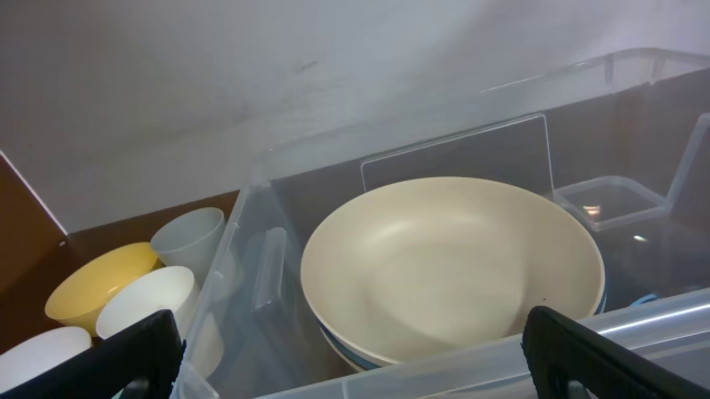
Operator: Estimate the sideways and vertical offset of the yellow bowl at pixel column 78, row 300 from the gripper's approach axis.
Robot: You'd move 31 cm left and 21 cm down.
